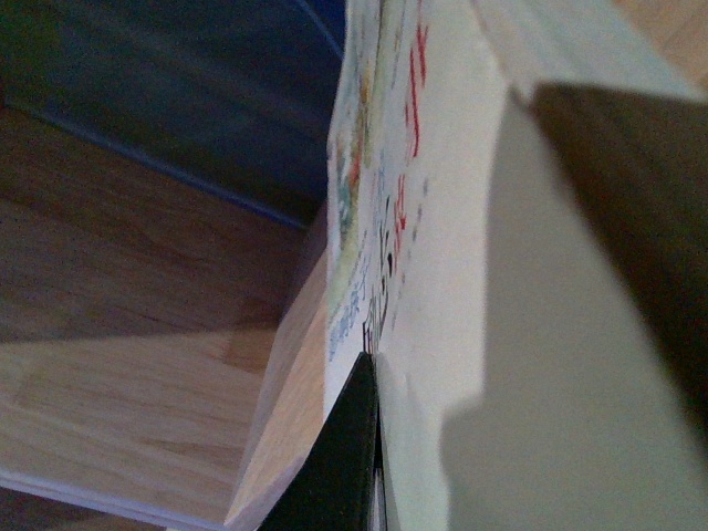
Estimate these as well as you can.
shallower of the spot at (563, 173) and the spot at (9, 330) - The spot at (563, 173).
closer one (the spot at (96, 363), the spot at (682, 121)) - The spot at (682, 121).
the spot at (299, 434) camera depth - 0.212 meters.
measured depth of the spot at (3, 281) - 0.326 meters.
